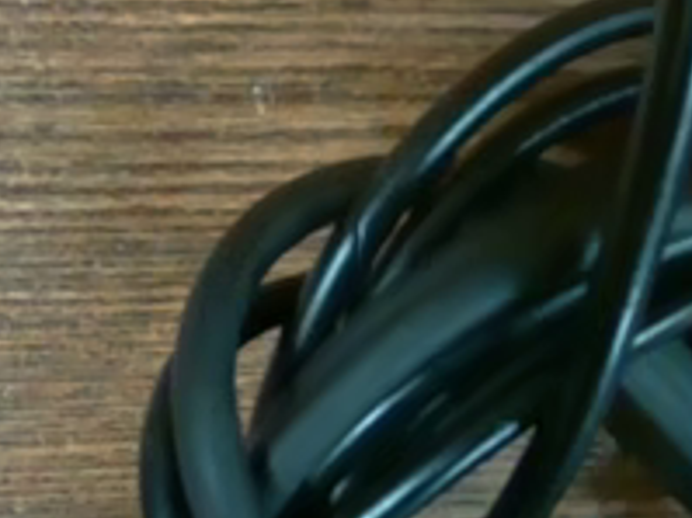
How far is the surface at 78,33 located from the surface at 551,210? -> The Euclidean distance from the surface at 78,33 to the surface at 551,210 measures 0.042 meters.
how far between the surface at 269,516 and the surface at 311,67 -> The straight-line distance between the surface at 269,516 and the surface at 311,67 is 0.040 meters.
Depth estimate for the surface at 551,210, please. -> Looking through the camera, the surface at 551,210 is about 0.087 meters away.
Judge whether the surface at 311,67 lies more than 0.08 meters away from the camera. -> yes
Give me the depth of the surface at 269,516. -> The estimated depth of the surface at 269,516 from the camera is 0.083 meters.
